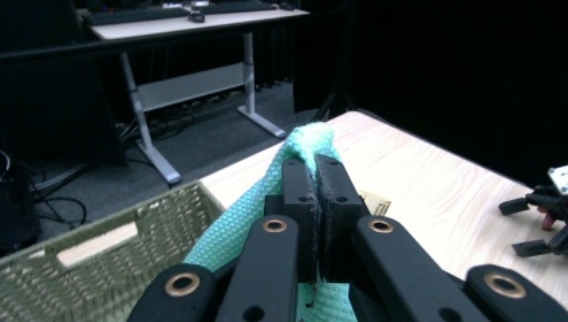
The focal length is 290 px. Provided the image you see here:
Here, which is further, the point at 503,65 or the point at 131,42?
the point at 503,65

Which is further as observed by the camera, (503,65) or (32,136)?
(32,136)

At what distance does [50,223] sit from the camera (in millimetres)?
1293

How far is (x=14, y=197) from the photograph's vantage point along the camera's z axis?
1183 millimetres

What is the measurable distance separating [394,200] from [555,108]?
1.000 m

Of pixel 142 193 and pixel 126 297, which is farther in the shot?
pixel 142 193

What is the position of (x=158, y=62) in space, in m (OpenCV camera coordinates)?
(-0.743, -0.587, 1.731)

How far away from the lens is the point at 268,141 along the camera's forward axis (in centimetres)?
187.8

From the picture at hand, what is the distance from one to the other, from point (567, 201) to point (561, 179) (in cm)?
4.0

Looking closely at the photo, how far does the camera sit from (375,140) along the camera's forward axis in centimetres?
69.3

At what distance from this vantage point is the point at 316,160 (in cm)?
11.3

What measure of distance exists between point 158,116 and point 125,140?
310 millimetres

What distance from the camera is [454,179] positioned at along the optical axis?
23.17 inches

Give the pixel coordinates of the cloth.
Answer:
[231, 232]

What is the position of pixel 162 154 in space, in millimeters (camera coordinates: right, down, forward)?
(-715, -32, 1727)

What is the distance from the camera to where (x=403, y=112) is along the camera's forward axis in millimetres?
1568

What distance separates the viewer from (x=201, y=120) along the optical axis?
2.070 m

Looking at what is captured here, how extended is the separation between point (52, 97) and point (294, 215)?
1.524m
